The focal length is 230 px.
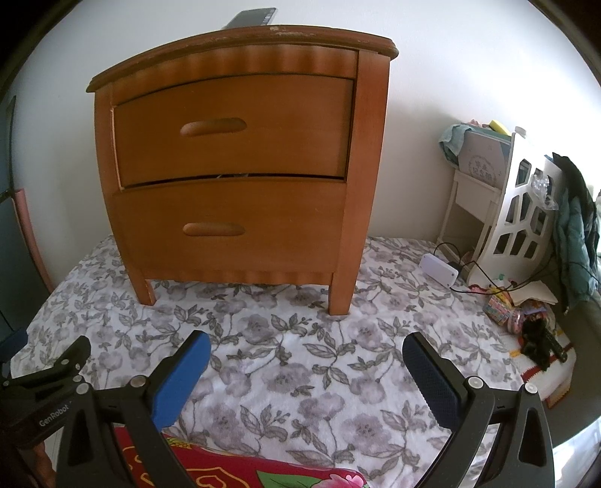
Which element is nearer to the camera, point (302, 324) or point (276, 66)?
point (276, 66)

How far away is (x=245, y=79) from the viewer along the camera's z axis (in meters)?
0.227

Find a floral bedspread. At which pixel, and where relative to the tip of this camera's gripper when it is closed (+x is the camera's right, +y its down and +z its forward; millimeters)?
[300, 360], offset (-7, 127, 238)

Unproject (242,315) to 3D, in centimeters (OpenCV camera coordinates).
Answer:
(-12.3, 10.2, 44.2)

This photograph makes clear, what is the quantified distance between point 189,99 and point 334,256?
33.5 cm

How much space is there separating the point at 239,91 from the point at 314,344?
1.387ft

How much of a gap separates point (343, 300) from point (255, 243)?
0.203 metres

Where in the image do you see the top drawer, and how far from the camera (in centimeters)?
(233, 131), 27.1 centimeters

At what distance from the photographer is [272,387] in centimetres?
32.2

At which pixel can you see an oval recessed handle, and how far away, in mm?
[213, 127], 264 mm

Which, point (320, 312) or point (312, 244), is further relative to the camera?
point (320, 312)

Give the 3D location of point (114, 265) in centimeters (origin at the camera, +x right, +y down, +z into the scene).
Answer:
(-59.0, 0.5, 53.7)

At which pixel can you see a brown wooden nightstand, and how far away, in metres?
(240,157), 0.292 metres

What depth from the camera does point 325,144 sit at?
28.7 centimetres

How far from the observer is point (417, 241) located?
2.464ft

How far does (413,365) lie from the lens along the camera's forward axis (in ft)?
0.312

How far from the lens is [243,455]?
0.734ft

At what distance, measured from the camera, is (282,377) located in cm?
33.9

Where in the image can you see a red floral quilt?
(233,473)

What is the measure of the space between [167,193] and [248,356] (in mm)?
295

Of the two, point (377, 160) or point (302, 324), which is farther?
point (302, 324)

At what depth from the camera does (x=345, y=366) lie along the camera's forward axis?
361mm

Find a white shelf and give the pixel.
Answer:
(511, 210)
